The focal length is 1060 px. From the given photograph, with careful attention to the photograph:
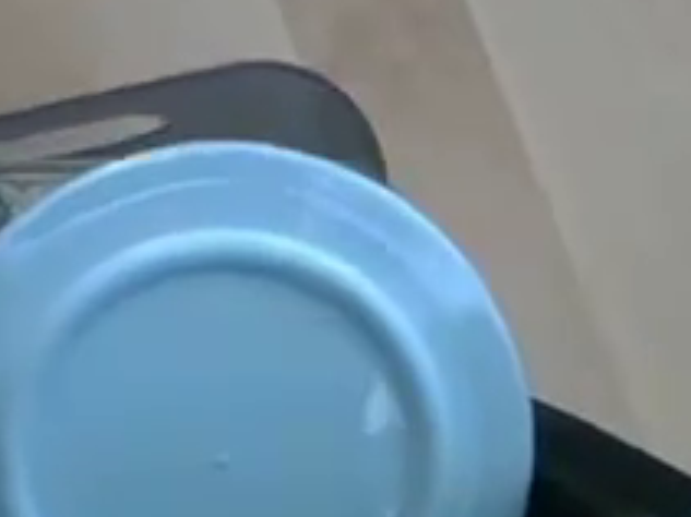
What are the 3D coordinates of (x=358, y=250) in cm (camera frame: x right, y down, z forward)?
(0.1, -0.1, 8.0)

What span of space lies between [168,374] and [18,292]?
0.012 metres

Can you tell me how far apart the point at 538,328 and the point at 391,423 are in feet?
0.731

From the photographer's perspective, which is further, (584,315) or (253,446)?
(584,315)

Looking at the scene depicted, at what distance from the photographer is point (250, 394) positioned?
78mm

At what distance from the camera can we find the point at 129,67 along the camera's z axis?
30.0 centimetres

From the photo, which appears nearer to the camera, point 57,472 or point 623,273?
point 57,472

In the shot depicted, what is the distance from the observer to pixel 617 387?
0.977 ft

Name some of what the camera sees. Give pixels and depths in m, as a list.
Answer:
- white lid (221, 449): 0.077 m

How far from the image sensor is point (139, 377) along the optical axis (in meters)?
0.076

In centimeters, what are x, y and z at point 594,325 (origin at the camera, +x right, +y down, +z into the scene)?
(6.1, 1.7, 30.0)

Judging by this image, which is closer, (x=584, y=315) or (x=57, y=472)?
(x=57, y=472)

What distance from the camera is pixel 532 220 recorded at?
0.992ft

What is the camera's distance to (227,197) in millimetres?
78

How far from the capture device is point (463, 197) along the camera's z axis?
302 mm

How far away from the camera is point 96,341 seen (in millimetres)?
75

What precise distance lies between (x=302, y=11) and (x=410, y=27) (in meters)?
0.030

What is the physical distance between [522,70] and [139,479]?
249 millimetres
